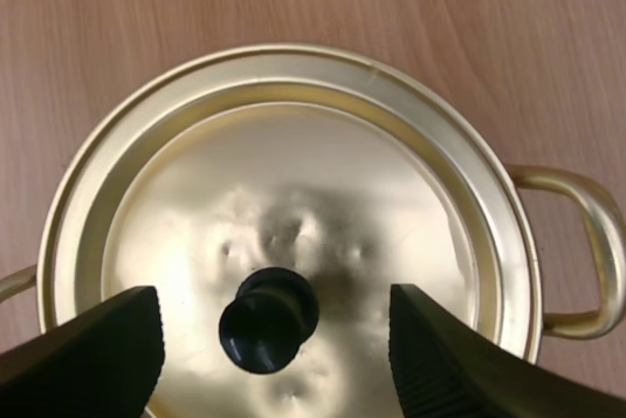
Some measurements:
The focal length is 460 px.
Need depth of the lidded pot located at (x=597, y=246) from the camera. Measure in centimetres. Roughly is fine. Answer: 12 cm
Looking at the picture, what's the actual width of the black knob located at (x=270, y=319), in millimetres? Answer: 24 mm
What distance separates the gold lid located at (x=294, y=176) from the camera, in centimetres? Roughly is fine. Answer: 16 cm
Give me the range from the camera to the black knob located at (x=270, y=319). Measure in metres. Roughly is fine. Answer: 0.13 m
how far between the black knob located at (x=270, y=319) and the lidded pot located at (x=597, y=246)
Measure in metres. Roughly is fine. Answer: 0.09 m
